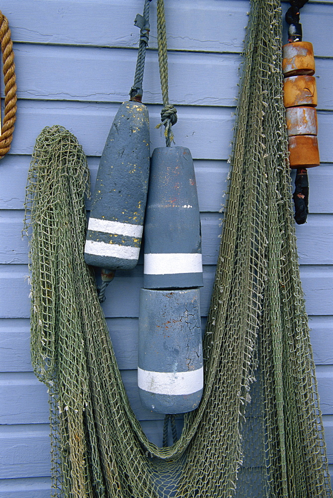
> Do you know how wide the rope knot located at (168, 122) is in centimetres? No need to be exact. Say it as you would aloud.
Four centimetres.
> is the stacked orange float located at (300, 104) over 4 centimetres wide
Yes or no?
Yes.
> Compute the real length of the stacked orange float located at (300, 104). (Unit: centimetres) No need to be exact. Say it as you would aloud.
Twenty-seven centimetres.
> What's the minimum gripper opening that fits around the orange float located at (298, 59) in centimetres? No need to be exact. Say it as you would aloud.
Seven centimetres.
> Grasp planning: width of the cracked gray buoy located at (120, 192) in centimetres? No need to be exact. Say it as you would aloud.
Ten centimetres.
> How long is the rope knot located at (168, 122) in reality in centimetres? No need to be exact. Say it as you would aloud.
Nine centimetres.
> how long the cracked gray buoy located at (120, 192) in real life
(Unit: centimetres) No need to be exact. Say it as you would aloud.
Thirty-three centimetres.
